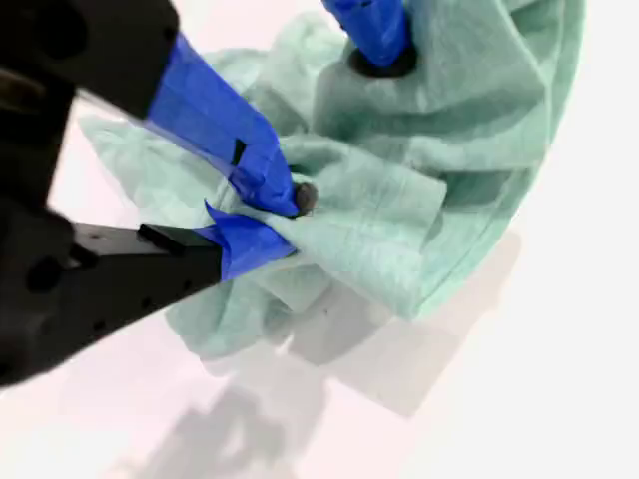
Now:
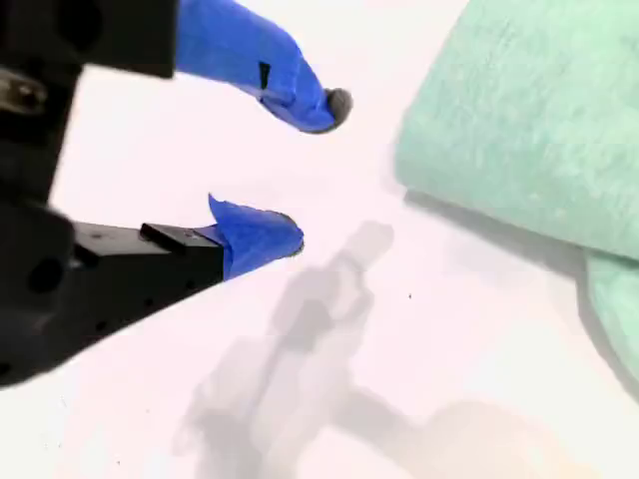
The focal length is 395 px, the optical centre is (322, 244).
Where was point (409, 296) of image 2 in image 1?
hidden
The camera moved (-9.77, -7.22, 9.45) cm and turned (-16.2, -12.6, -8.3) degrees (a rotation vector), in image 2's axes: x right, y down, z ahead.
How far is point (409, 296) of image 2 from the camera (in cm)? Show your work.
In image 1: hidden, so can't triangulate
Depth ≈ 16.9 cm
